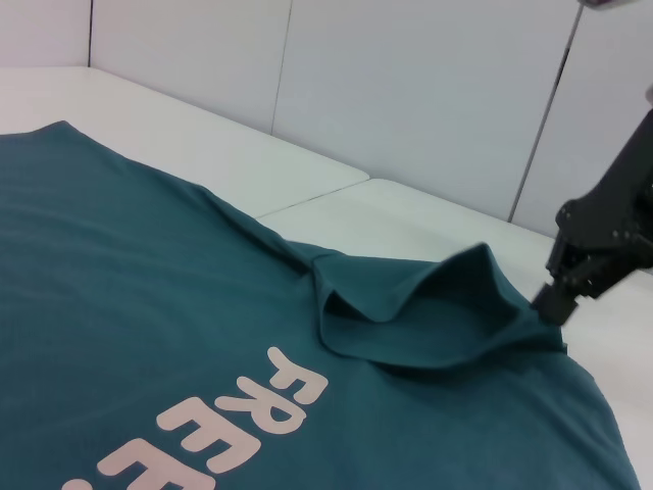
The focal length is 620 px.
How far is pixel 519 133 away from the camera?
30.76 inches

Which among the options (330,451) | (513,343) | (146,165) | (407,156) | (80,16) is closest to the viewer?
(330,451)

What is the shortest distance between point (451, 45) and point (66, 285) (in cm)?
56.9

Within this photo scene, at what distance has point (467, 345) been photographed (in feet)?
1.56

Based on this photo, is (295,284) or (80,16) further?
(80,16)

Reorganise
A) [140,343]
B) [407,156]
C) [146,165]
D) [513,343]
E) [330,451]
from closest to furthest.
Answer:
1. [330,451]
2. [140,343]
3. [513,343]
4. [146,165]
5. [407,156]

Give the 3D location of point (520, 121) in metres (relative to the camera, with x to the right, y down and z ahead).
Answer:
(0.249, -0.158, 0.777)

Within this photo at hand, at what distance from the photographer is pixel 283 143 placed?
937 mm

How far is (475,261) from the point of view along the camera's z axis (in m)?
0.53

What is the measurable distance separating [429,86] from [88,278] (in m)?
0.54

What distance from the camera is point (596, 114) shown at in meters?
0.73

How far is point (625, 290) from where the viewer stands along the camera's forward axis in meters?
0.68

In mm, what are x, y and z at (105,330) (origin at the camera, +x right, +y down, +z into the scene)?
(-139, 53, 404)

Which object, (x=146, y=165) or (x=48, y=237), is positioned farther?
(x=146, y=165)

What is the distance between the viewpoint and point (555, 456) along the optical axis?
37.8 centimetres

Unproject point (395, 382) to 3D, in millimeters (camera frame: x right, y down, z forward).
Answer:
(50, 89, 416)

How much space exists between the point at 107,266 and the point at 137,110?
1.663 feet

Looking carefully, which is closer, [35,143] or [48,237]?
[48,237]

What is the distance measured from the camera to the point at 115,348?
38.9 cm

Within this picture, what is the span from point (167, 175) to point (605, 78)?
506 mm

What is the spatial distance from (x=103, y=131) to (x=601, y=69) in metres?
0.61

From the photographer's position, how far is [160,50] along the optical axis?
3.405ft

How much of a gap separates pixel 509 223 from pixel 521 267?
0.15 meters
